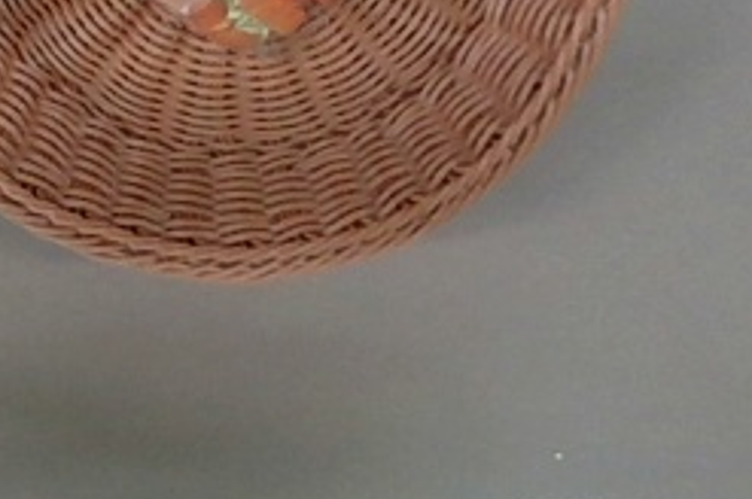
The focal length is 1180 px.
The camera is 46.4 centimetres above the table.
